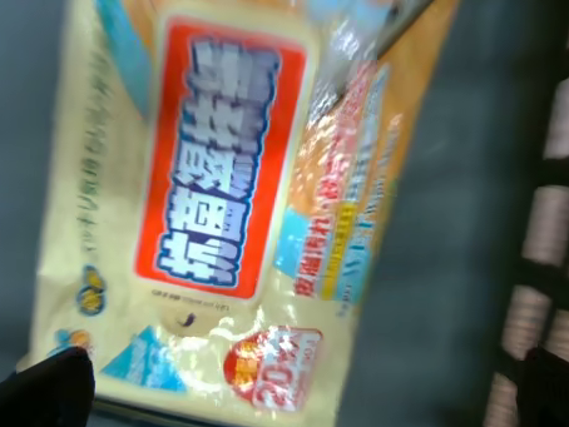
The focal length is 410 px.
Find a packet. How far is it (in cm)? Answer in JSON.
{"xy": [226, 169], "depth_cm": 13.5}
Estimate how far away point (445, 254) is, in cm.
16.2
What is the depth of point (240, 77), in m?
0.13
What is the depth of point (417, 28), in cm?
13.5
